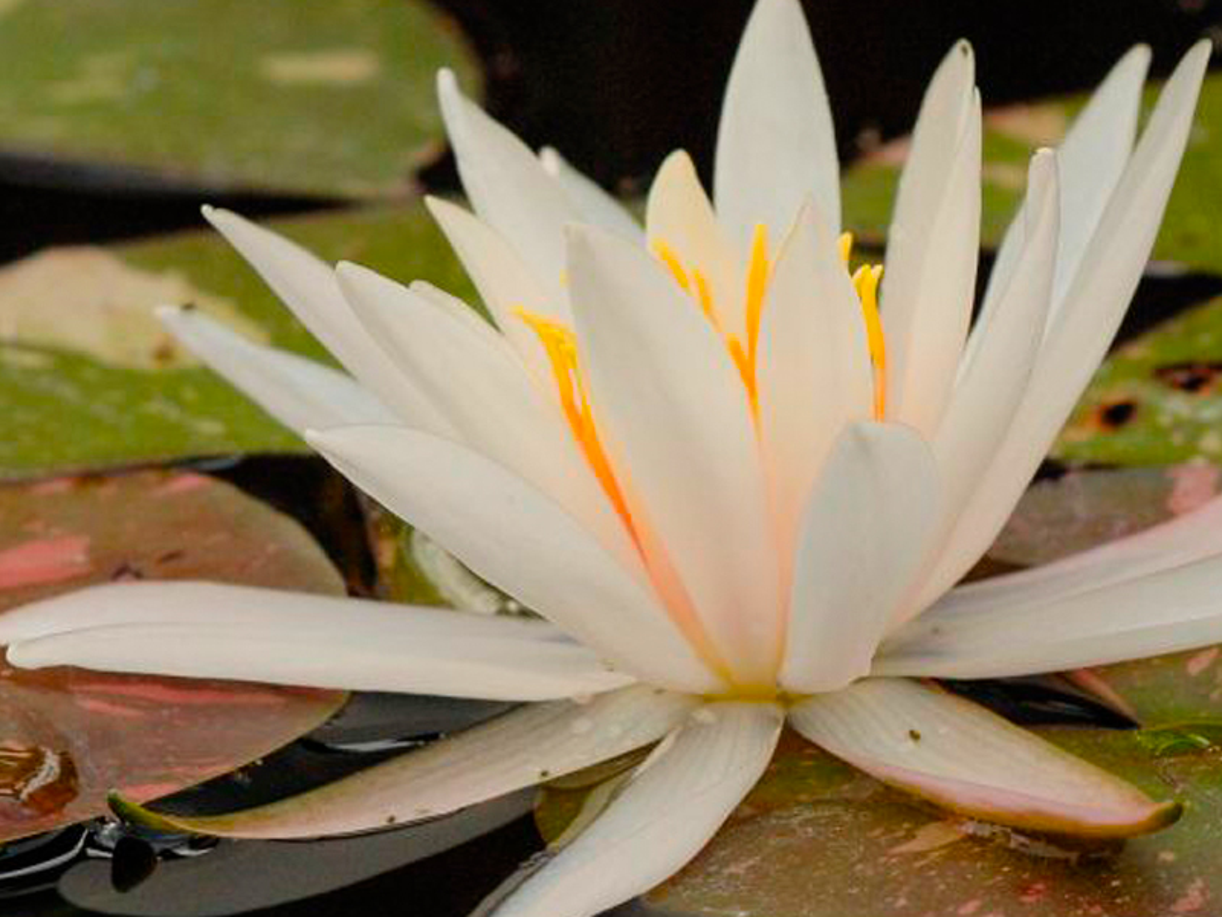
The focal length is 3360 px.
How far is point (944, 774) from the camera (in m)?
0.259
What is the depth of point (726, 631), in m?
0.268
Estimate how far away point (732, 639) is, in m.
0.268
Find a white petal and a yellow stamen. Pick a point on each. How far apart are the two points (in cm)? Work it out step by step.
White petal: pixel (298, 642), depth ~ 27.1 cm
Yellow stamen: pixel (576, 401), depth ~ 27.1 cm
Offset in the image plane ~ 3.0 cm
Depth offset = 27.1 - 27.1 = 0.0 cm
Distance = sqrt(offset in the image plane**2 + depth offset**2) = sqrt(3.0**2 + 0.0**2) = 3.0 cm
